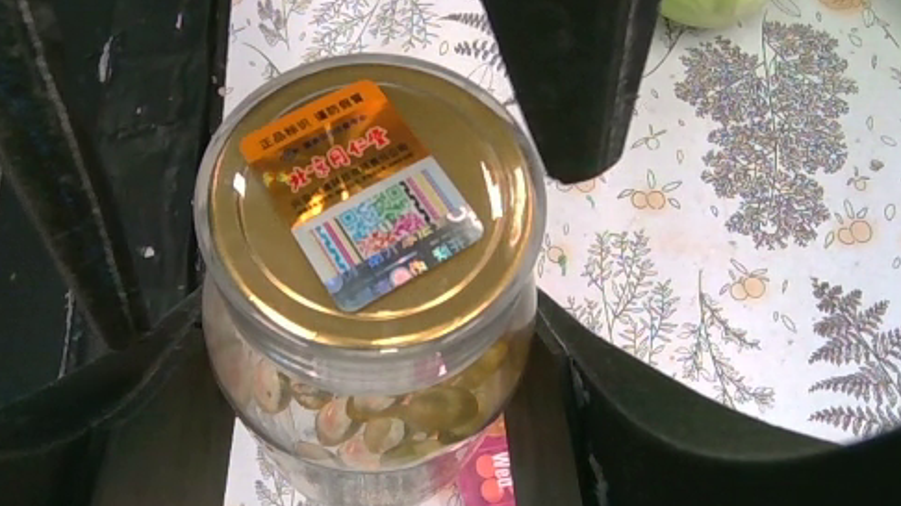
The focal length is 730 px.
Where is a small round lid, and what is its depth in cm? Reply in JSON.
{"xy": [440, 308], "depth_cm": 7.5}
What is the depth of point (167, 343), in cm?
10.4
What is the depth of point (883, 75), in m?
0.375
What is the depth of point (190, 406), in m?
0.102
